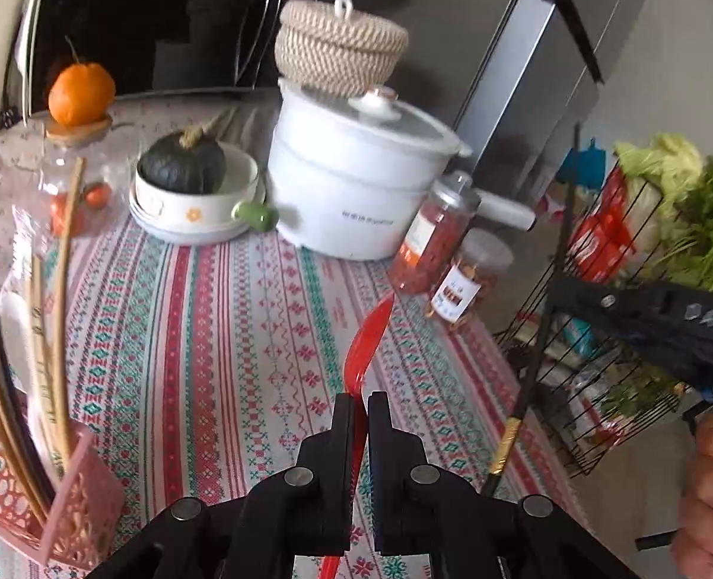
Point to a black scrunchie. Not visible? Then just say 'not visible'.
not visible
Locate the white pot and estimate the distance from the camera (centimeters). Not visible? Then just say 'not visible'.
(356,183), 38 cm
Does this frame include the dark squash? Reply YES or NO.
YES
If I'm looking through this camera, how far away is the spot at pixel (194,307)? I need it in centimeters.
34
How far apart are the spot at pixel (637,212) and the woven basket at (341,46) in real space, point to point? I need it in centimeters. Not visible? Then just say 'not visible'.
43
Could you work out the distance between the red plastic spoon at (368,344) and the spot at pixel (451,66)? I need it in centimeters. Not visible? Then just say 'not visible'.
64
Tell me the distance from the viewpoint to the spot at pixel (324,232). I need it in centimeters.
43
